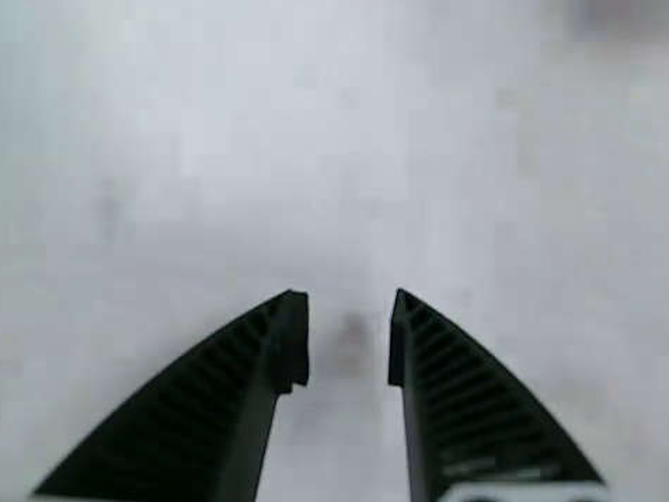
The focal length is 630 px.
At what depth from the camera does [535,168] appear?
14.0 cm

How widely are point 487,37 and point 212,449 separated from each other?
4.10 inches

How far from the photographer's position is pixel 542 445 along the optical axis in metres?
0.088

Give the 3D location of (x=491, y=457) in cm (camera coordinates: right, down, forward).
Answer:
(2.1, 2.8, 8.6)

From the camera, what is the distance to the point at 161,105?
146mm

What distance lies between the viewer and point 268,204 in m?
0.144

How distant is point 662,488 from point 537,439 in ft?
0.228

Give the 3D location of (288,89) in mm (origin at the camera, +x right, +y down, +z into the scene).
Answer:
(-11, -37, 144)

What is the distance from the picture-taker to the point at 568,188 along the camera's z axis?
13.9 centimetres

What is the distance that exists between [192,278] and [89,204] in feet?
0.099

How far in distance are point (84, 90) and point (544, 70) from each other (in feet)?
0.346

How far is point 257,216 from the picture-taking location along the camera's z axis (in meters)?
0.145

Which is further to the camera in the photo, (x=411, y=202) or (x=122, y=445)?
(x=411, y=202)

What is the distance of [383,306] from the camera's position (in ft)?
0.468

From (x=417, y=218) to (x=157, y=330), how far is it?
0.065 meters

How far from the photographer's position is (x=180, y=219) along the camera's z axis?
5.75 inches

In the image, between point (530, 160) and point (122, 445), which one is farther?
point (530, 160)

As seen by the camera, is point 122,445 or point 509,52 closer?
point 122,445

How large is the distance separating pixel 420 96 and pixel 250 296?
0.060 m

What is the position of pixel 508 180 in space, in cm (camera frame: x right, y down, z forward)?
(3.9, -1.6, 14.0)

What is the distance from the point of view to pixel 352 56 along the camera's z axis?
14.2cm
